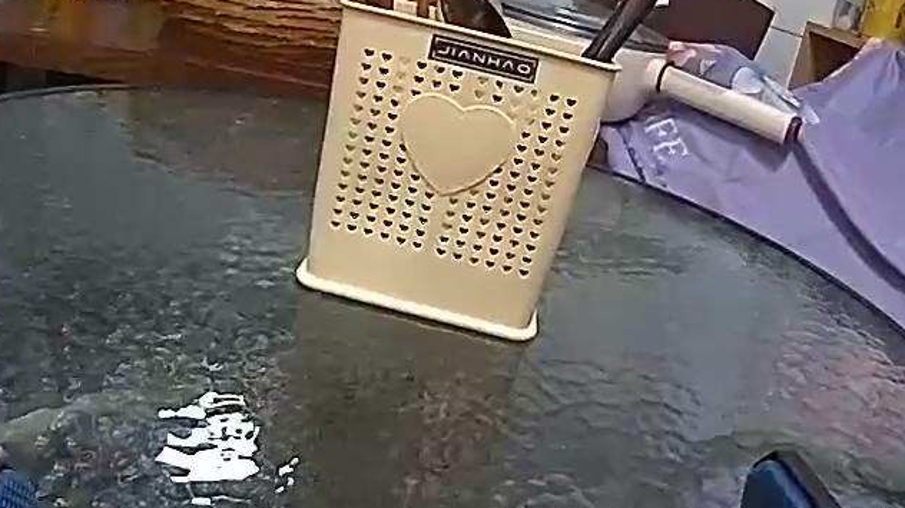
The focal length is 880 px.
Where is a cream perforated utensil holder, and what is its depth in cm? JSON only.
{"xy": [454, 173], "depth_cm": 44.4}
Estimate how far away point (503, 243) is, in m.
0.455
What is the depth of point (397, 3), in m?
0.443
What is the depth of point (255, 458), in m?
0.329
